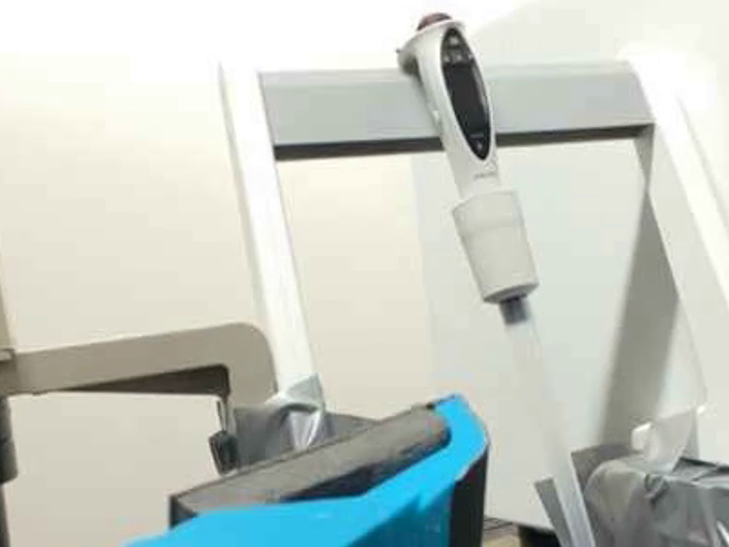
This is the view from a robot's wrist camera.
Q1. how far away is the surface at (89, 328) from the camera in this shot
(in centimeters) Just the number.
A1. 109.9

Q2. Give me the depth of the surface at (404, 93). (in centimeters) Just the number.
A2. 48.6

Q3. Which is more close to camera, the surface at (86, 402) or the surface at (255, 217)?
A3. surface at (255, 217)

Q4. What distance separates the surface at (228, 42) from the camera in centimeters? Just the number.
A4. 120.4

